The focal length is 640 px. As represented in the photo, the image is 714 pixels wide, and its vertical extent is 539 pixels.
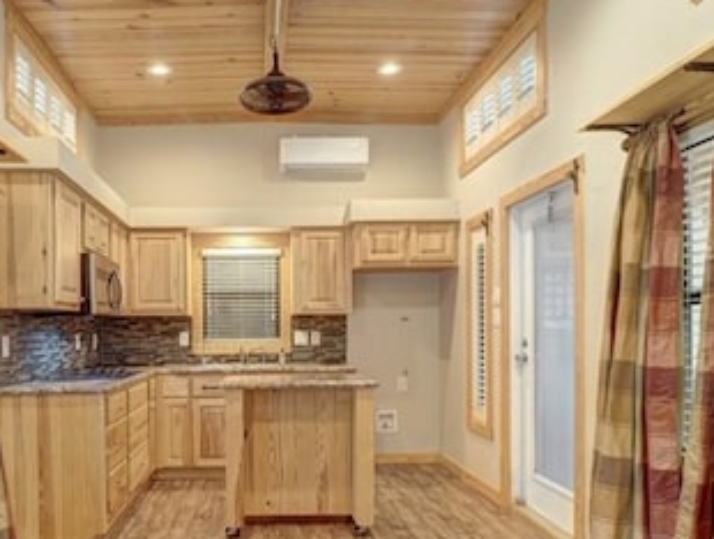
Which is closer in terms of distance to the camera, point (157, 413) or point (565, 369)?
point (565, 369)

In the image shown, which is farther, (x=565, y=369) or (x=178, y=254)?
(x=178, y=254)

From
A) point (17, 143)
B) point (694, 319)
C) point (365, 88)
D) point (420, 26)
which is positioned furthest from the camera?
point (365, 88)

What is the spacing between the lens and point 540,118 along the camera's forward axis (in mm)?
4370

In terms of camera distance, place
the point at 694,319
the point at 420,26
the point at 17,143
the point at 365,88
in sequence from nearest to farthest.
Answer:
the point at 694,319, the point at 17,143, the point at 420,26, the point at 365,88

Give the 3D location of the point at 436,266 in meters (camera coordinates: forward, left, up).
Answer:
(5.97, -0.67, 0.00)

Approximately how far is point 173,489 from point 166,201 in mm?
2786

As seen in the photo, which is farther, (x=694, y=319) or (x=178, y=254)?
(x=178, y=254)

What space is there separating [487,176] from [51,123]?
11.1 feet

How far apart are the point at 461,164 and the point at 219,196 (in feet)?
7.49

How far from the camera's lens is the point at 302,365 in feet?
20.1

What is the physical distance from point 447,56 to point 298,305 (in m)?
2.46

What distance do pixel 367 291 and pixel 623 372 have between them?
3.65 meters

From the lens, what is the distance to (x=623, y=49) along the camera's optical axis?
346cm

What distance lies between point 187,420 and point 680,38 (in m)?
4.39

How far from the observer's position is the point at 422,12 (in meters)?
4.43

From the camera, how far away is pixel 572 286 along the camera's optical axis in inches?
158

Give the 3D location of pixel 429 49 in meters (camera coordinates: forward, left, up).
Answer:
(5.02, -0.48, 1.58)

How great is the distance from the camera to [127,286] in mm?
5798

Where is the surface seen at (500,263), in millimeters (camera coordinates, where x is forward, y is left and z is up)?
(5010, -1029, 15)

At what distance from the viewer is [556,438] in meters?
4.26

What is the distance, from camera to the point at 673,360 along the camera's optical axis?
2733 millimetres

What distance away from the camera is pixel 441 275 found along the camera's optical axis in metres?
6.41
